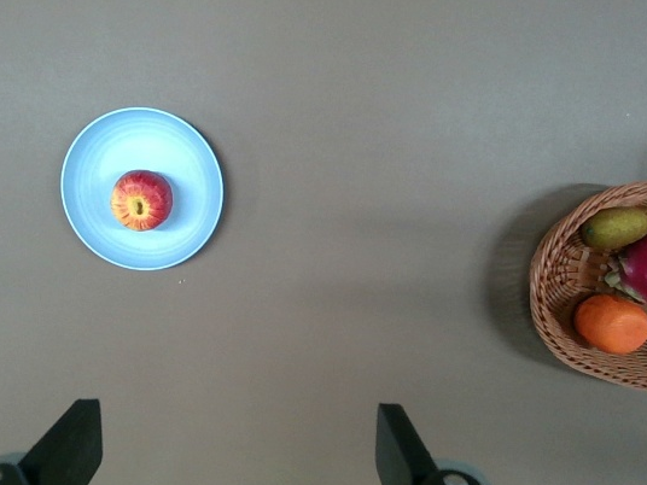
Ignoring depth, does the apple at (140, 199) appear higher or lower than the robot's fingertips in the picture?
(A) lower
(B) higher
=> B
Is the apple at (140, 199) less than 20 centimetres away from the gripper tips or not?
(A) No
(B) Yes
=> A
